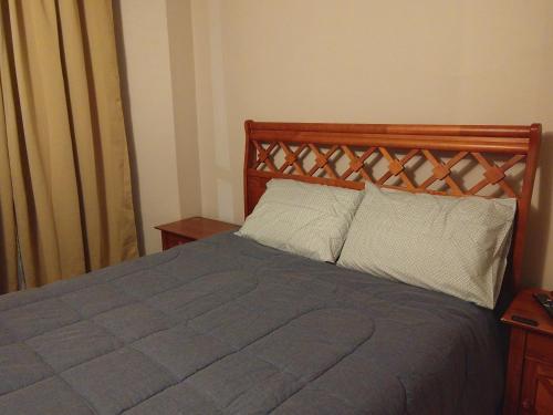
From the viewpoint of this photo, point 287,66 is 328.5 centimetres away.
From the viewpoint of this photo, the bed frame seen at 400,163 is 282.2 centimetres away.
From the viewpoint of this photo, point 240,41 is 347.5 centimetres away.
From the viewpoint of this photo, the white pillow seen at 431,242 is 247.5 centimetres away.
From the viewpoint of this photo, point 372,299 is 240.9 centimetres away.
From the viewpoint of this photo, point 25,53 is 336.1 centimetres away.
